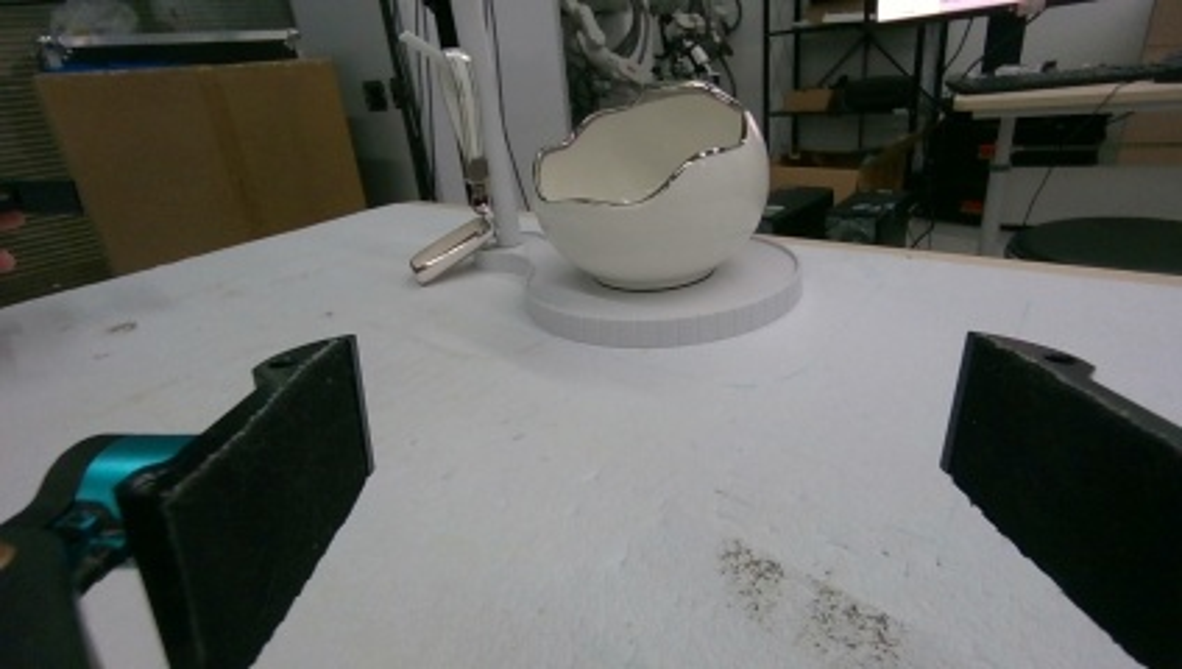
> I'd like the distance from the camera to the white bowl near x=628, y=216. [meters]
0.298m
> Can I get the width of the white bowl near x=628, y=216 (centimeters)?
12.3cm
